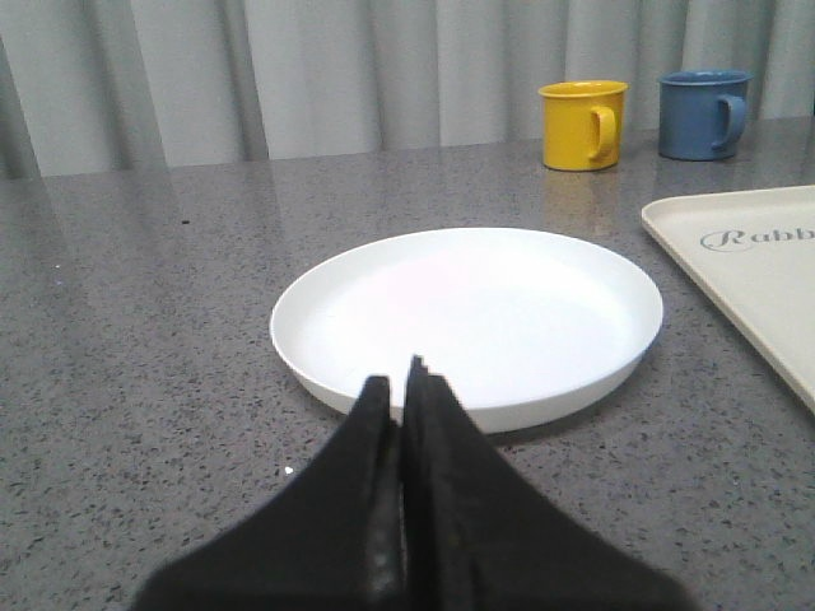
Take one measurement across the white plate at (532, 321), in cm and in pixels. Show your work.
Real span ~ 16.9 cm
Opposite edges: (270, 330), (657, 330)
Span in pixels = 657 - 270 = 387 px
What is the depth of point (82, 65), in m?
0.66
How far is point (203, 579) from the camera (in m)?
0.06
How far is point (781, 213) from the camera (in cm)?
40.9
